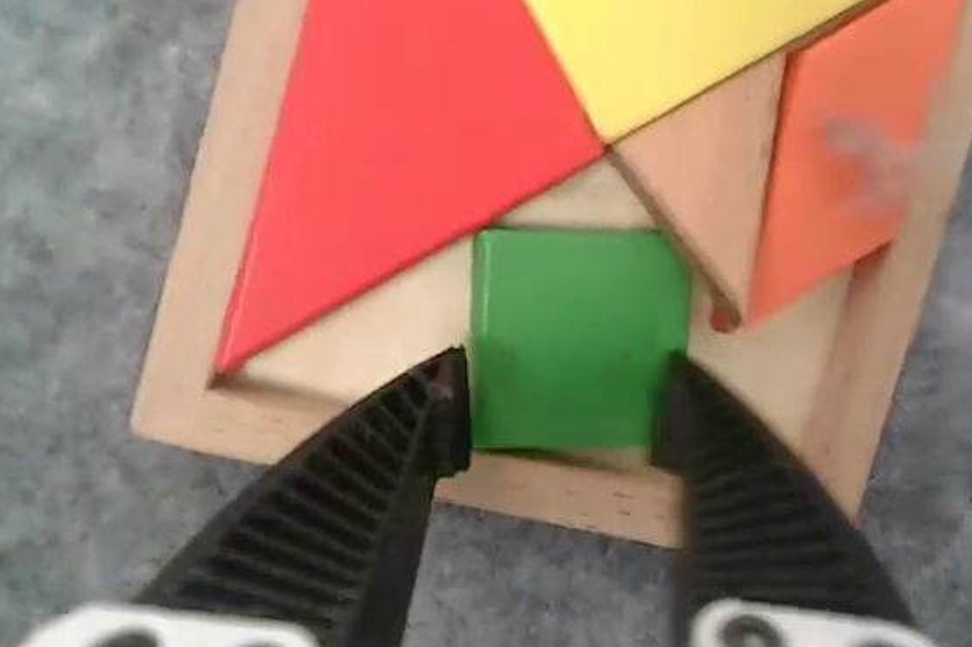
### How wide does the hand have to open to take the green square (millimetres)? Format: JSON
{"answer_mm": 37}

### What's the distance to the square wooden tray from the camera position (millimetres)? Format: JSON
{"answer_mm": 125}

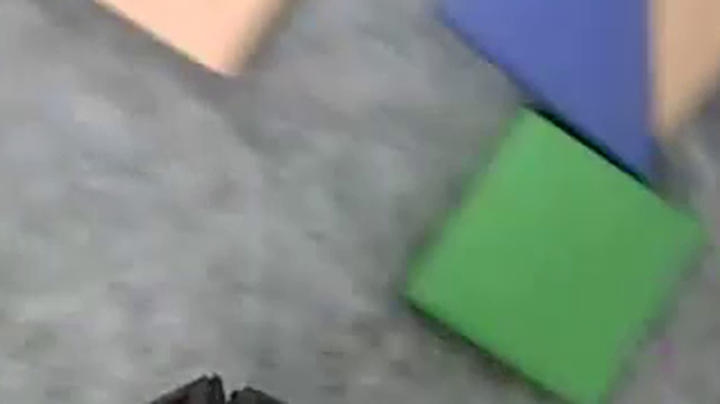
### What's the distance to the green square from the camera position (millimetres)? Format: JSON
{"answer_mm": 164}

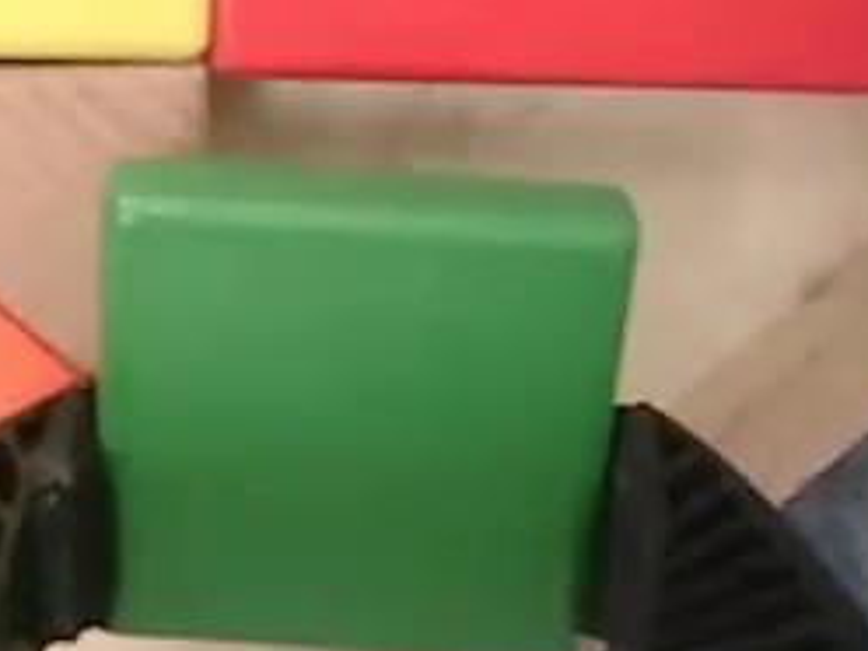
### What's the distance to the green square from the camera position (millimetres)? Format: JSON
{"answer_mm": 109}

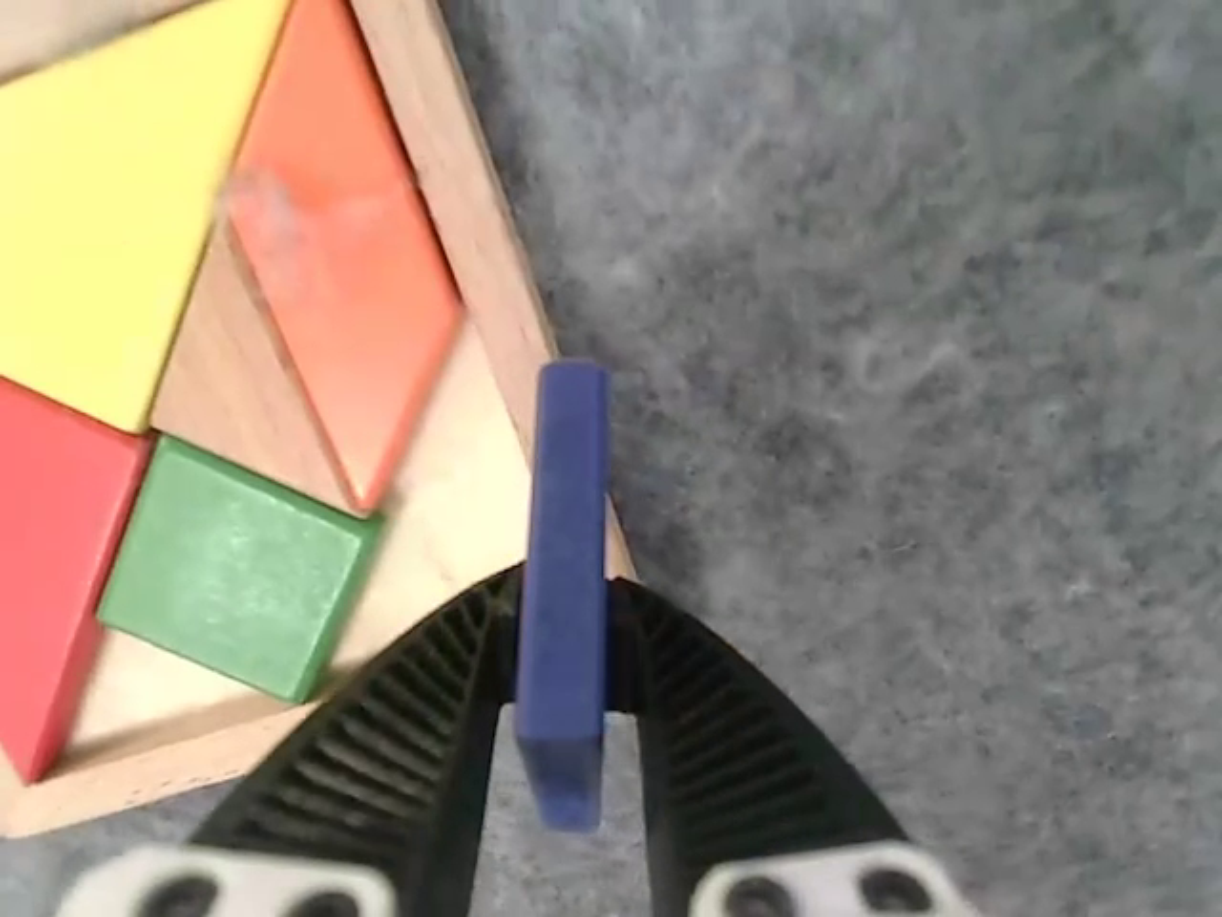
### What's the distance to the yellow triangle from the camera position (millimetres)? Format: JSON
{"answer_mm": 127}

